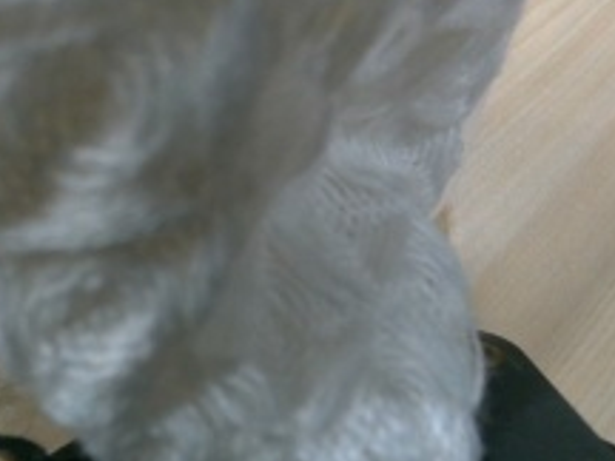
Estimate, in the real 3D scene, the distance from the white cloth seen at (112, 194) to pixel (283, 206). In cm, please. Straight line: 1.7 centimeters.
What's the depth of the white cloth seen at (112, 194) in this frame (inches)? The white cloth seen at (112, 194) sits about 2.2 inches away.
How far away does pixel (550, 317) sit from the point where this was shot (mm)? I'd estimate 193 millimeters.
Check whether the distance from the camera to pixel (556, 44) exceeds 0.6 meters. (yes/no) No
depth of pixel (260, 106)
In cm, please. It's about 5.7 centimeters away.
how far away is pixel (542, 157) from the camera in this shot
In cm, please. I'd say 22.5 centimeters.
